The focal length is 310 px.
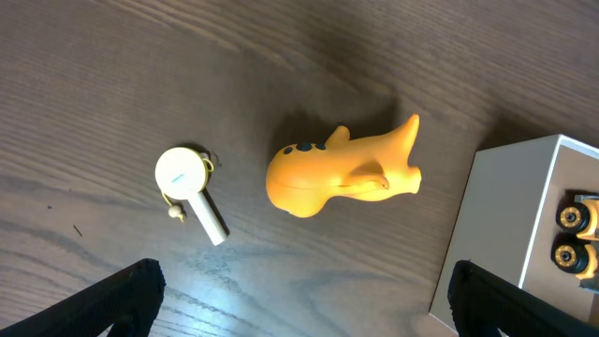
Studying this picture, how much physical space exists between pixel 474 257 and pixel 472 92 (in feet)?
0.614

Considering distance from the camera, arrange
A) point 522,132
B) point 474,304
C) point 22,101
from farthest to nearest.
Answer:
point 522,132 → point 22,101 → point 474,304

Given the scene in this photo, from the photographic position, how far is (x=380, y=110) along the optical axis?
33.3 cm

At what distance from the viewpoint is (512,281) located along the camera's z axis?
0.755ft

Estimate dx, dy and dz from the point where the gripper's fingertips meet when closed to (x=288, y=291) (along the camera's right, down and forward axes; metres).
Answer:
(-0.012, 0.090, 0.211)

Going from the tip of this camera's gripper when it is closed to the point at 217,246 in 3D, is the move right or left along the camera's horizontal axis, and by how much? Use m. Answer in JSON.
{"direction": "left", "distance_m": 0.083}

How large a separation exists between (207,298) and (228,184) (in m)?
0.113

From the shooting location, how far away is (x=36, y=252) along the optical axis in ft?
0.929

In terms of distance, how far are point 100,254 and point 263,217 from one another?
159 mm

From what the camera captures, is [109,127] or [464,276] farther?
[109,127]

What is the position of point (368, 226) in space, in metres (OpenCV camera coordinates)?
(0.070, 0.060, 0.322)

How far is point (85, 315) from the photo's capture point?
2.55 inches

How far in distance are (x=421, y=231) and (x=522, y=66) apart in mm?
234

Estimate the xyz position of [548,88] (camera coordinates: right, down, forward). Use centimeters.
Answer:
(29.6, -9.6, 36.0)

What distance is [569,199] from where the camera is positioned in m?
0.346

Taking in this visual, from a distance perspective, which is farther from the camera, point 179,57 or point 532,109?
point 532,109

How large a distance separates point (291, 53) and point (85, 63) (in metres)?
0.209

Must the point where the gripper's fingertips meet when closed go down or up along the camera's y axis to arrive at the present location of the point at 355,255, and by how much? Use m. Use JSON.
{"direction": "down", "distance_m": 0.056}

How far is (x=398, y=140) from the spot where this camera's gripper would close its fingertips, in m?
0.205

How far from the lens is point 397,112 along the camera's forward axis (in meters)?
0.335

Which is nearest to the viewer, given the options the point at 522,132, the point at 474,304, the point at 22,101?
the point at 474,304

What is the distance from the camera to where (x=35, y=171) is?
0.948 ft

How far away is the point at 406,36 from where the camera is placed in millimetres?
345

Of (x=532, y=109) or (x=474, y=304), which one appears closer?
(x=474, y=304)

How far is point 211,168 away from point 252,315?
0.498ft

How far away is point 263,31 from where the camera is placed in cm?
32.6

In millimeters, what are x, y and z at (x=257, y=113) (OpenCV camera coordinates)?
(-46, -58, 318)
